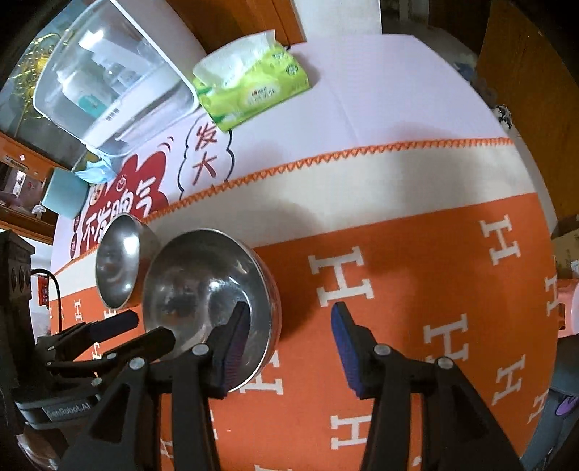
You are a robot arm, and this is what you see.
> Say whether pixel (123, 259) is located less than 90 mm from the camera that shot this. True or false?
False
> Looking at this photo, is pixel (370, 209) farther from the camera than pixel (231, 107)? True or false?
False
> Pixel (391, 284) is how far from the camera? In millimeters, please.
168
> From the camera, how far is pixel (388, 199)? In millimeters, please.
181
